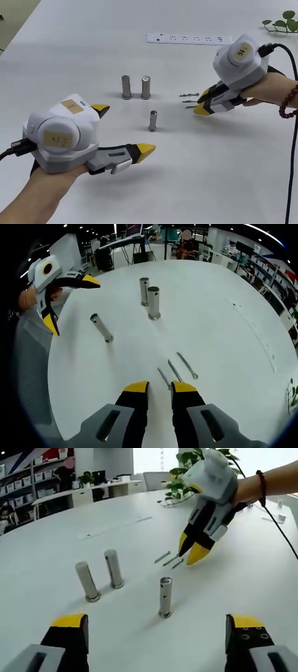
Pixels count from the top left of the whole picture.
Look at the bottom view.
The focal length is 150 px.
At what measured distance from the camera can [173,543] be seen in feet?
1.24

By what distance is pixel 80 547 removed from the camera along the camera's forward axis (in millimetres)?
385

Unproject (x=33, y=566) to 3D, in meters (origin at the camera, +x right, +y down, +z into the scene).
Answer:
(-0.307, 0.021, 0.312)

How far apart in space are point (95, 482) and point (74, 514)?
10.062ft

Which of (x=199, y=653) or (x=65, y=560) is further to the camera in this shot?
(x=65, y=560)

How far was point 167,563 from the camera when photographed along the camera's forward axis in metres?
0.31

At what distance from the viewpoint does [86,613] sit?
204 mm

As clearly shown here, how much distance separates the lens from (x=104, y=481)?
332.4 centimetres

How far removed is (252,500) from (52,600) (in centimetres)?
40.1

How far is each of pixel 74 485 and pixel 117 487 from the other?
3.686 ft

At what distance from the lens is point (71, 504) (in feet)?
8.41

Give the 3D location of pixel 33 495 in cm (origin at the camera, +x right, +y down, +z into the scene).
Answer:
(-371.3, -195.0, 338.9)

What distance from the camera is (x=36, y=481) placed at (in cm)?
326.3

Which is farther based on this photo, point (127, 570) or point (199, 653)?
point (127, 570)

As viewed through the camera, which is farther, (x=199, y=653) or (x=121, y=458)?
(x=121, y=458)

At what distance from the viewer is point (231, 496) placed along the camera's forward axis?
0.20 meters

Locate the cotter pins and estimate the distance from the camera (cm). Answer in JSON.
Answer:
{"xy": [171, 560], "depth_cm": 31.5}

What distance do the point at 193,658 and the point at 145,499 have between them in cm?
93.3
